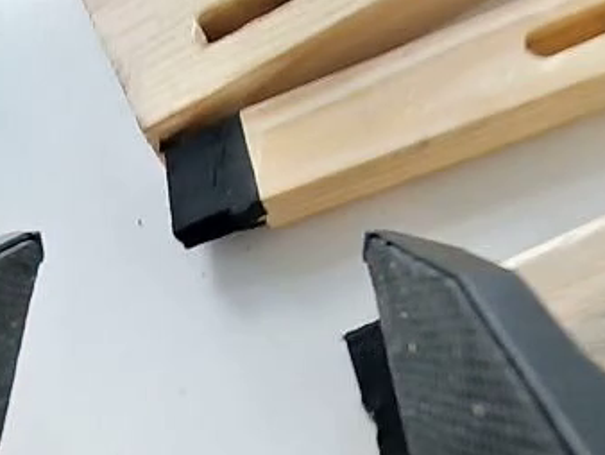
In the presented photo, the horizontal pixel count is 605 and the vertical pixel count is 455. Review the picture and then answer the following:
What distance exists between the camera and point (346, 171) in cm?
15.9

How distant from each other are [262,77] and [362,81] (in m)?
0.031

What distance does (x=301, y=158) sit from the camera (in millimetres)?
161

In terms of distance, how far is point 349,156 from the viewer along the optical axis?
16.0cm

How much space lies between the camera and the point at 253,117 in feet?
0.552

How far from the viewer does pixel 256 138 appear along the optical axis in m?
0.165

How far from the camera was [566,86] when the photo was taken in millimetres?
162

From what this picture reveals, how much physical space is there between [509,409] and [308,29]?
0.450 feet

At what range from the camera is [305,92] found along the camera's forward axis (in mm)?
169

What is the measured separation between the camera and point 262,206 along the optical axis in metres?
0.159

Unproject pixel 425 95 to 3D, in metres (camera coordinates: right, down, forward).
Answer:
(0.035, -0.038, 0.164)

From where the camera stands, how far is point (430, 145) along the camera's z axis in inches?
6.34

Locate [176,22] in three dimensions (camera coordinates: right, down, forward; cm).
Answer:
(-4.2, -6.9, 17.8)

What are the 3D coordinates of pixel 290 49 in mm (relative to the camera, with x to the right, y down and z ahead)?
(-4, -56, 170)
